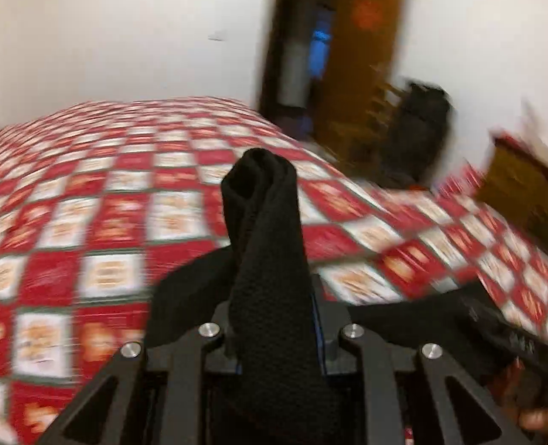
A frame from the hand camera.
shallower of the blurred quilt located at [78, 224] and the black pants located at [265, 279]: the black pants
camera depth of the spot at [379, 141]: 6.3 ft
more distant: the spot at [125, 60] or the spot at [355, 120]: the spot at [355, 120]
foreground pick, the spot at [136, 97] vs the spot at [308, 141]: the spot at [136, 97]
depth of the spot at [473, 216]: 1.6 ft
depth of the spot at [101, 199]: 1.3 ft
